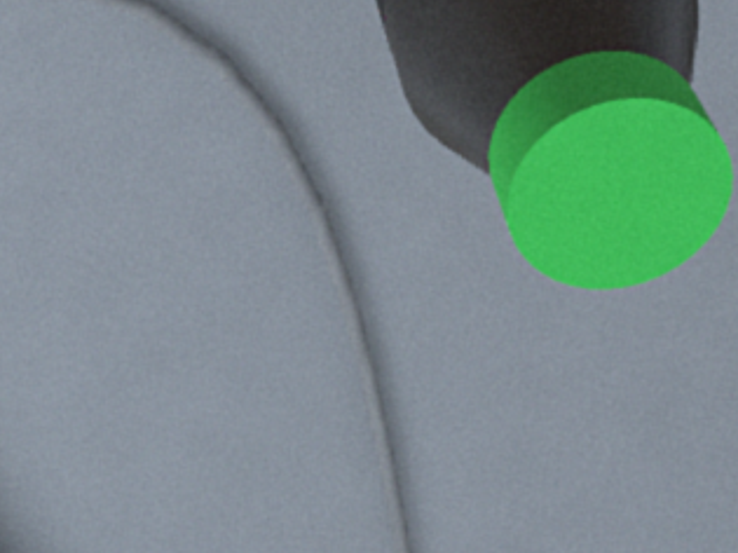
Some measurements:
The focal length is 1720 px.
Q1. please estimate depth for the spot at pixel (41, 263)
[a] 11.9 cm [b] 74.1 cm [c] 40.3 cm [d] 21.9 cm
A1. [c] 40.3 cm

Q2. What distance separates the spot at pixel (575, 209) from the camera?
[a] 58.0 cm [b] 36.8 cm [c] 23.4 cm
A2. [c] 23.4 cm

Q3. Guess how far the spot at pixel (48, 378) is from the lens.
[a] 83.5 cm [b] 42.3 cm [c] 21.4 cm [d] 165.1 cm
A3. [b] 42.3 cm

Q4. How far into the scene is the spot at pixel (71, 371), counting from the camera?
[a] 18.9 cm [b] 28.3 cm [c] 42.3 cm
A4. [c] 42.3 cm

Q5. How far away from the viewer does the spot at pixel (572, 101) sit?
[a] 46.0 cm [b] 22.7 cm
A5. [b] 22.7 cm

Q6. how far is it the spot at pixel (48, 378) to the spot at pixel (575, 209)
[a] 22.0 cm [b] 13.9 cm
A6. [a] 22.0 cm

